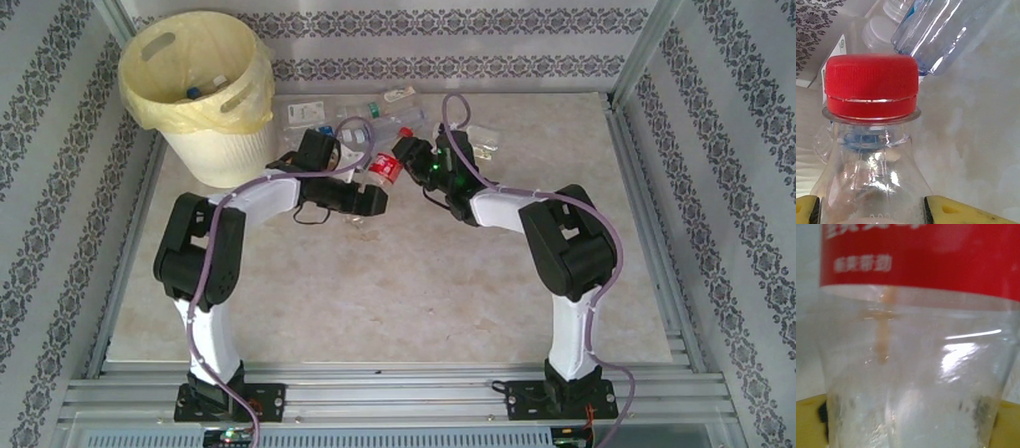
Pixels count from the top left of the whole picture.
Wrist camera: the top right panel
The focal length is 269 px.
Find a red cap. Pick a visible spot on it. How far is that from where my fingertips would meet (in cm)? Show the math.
Where the fingertips would meet: pixel (872, 209), depth ≈ 9.3 cm
Red cap: pixel (871, 86), depth ≈ 7.1 cm
Forward = object depth − fingertip depth = 7.1 − 9.3 = -2.2 cm
Right of the fingertips ≈ -0.1 cm
Down from the fingertips ≈ -4.1 cm
Straight-line distance = √(forward² + right² + down²) = √((-2.2)² + (-0.1)² + (-4.1)²) = 4.7 cm
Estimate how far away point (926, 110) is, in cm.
25.9
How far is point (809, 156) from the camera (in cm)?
38.4
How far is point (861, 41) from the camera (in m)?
0.307
